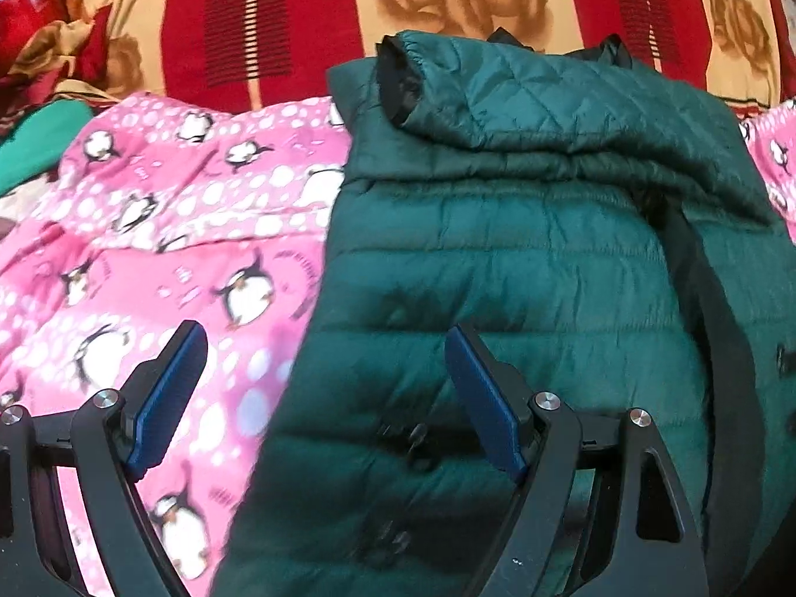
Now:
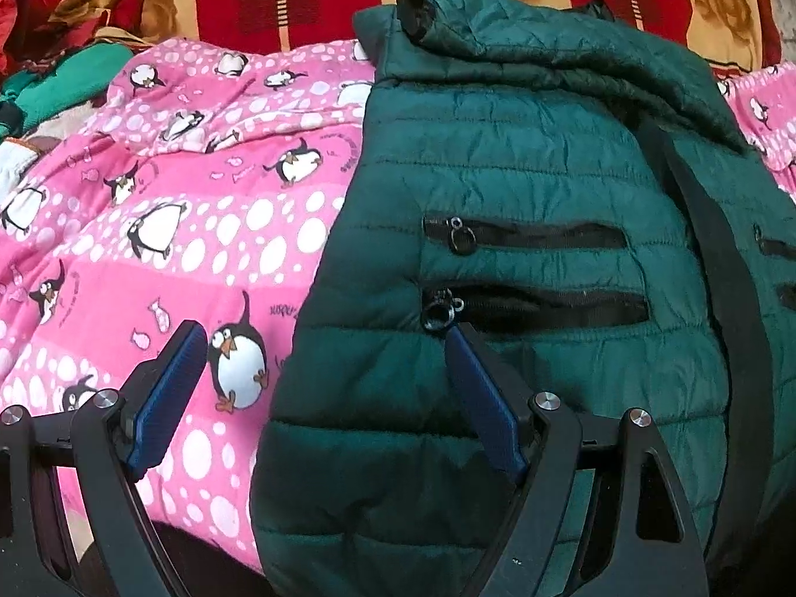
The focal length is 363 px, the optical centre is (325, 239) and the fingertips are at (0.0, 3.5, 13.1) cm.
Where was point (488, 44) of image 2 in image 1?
[489, 128]
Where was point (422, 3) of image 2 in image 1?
[406, 69]
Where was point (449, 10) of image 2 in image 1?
[439, 82]
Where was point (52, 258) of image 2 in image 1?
[12, 363]
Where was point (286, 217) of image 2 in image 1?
[226, 379]
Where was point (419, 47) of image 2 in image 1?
[400, 132]
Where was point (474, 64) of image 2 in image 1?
[470, 155]
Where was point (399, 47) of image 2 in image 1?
[375, 132]
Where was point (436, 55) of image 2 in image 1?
[422, 141]
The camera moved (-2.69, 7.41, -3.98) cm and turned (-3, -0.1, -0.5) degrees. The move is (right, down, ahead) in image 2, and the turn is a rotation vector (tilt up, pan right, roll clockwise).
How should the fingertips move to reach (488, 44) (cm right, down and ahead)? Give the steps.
Same point in image 1: (489, 128)
Lens distortion: too large to triangulate
Depth by eye ≈ 22.3 cm
Right of the camera ≈ 12.2 cm
Down from the camera ≈ -14.6 cm
From the fingertips = (right, down, depth) − fingertips = (12.2, -14.6, 22.3) − (0.0, 3.5, 13.1) = (12.2, -18.1, 9.2) cm
Is that point where the fingertips would close? no
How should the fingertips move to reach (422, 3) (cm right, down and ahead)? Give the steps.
Same point in image 1: (406, 69)
Lens distortion: too large to triangulate
Depth by eye ≈ 24.4 cm
Right of the camera ≈ 8.0 cm
Down from the camera ≈ -19.4 cm
From the fingertips = (right, down, depth) − fingertips = (8.0, -19.4, 24.4) − (0.0, 3.5, 13.1) = (8.0, -22.9, 11.3) cm
Is that point where the fingertips would close? no
